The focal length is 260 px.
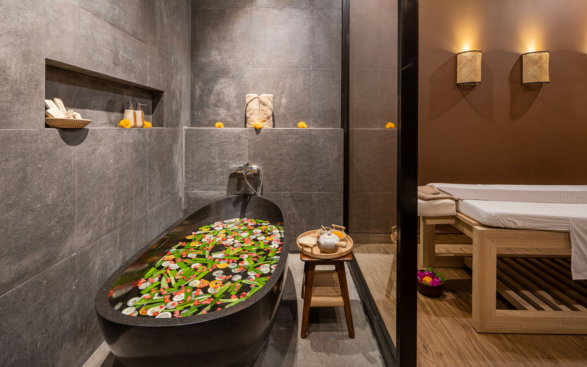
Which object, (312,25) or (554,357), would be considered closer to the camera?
(554,357)

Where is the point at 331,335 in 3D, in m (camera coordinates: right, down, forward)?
(0.26, 1.04, 1.81)

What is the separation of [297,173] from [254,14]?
6.96 ft

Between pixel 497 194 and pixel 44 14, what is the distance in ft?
10.3

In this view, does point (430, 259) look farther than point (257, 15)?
No

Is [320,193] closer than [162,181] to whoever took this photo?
No

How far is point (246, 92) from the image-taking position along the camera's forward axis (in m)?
3.49

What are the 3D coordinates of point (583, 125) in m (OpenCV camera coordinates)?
(2.69, -0.53, 2.46)

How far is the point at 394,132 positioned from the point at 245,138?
210 cm

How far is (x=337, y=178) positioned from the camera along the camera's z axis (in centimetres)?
326

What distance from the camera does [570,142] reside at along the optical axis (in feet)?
8.31

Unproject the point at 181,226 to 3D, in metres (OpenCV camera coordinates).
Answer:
(-0.96, 0.37, 2.25)

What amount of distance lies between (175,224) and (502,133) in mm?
3614

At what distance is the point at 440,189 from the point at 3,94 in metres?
2.99

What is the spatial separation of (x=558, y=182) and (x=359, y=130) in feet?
6.77

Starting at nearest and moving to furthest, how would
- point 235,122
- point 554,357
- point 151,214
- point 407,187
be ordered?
1. point 407,187
2. point 554,357
3. point 151,214
4. point 235,122

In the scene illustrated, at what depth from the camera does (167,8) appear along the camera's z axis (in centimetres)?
270

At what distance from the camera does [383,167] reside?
1763 mm

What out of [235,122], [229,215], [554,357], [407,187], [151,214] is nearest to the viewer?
[407,187]

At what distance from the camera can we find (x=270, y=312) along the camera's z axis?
125 centimetres

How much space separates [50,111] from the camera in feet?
4.27

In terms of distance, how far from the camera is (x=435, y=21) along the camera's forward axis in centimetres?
303

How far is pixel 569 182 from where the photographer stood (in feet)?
8.43
